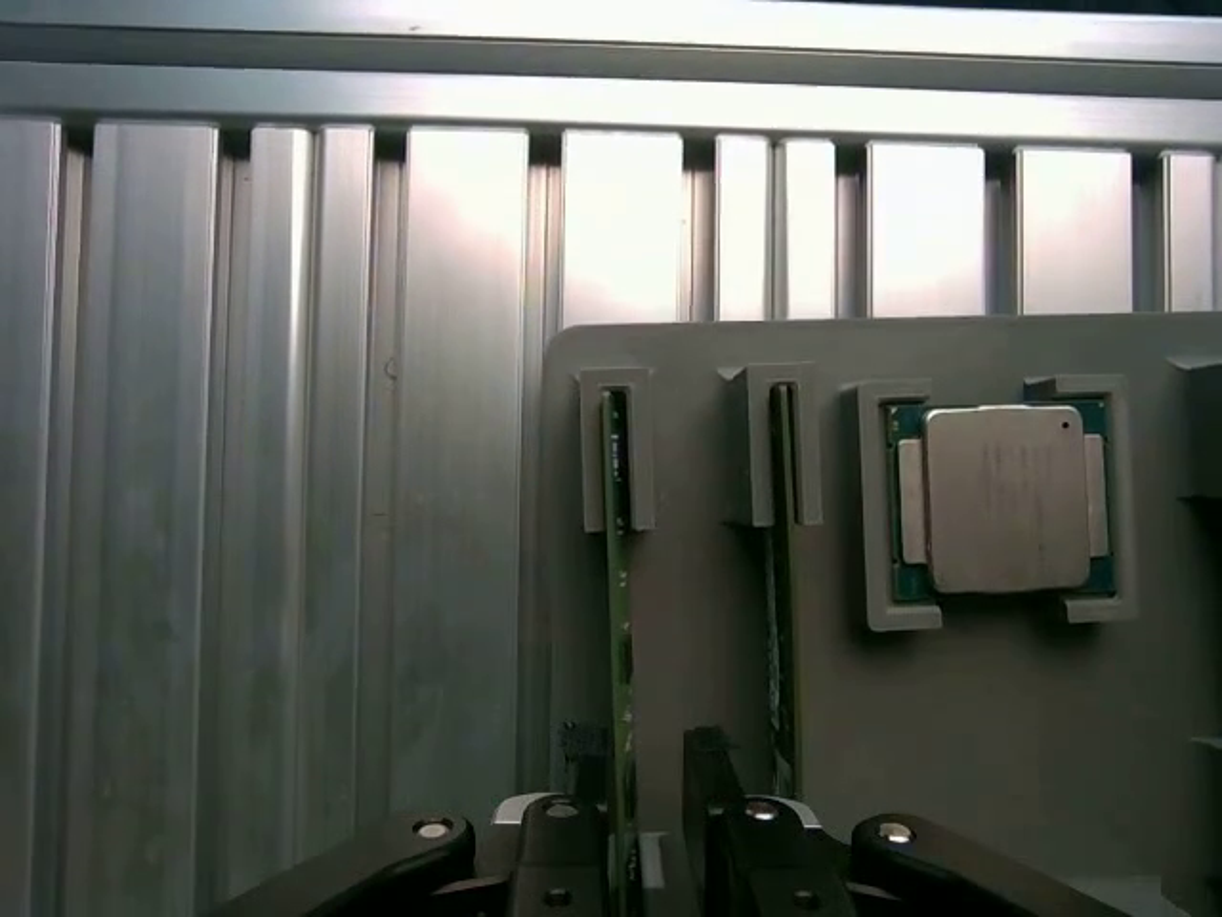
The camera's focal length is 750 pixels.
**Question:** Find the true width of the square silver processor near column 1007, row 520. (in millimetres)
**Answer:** 38 mm

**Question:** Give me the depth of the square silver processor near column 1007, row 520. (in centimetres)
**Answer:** 17.1 cm

